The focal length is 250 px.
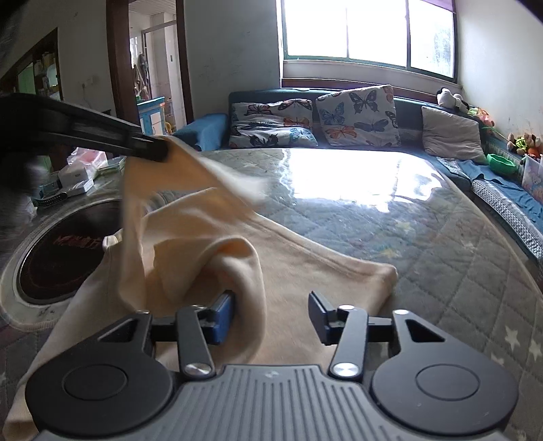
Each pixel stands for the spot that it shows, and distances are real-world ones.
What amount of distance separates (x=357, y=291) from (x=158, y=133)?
3605 mm

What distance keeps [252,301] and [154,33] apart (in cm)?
463.5

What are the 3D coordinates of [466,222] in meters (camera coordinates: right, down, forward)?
(0.270, -0.019, 0.272)

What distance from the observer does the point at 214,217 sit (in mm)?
286

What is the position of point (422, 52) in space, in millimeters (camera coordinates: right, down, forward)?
(1674, -2032, 1858)

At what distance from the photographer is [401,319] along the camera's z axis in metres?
0.08

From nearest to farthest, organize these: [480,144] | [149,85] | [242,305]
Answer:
1. [242,305]
2. [480,144]
3. [149,85]

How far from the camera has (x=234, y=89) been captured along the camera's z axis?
5.934 ft

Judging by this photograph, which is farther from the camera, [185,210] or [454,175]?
[454,175]

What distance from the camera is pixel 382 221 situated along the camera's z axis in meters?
0.28

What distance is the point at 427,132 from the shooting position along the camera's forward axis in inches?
63.48

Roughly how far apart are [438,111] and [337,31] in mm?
1368

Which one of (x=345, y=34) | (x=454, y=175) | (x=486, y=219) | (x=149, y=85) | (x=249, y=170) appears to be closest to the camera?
(x=486, y=219)

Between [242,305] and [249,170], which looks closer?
[242,305]

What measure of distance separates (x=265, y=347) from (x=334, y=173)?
32.1 centimetres

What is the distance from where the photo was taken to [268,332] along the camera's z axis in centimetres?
17.1

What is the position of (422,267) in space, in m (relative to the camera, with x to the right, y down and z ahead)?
(0.147, 0.031, 0.215)

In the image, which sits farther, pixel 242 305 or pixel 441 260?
pixel 441 260

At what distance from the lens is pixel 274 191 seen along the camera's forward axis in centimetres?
35.3

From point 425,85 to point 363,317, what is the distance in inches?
118.59

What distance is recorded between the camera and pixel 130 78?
74.05 inches

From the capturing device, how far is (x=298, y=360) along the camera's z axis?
0.471ft

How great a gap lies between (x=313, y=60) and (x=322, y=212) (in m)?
2.50
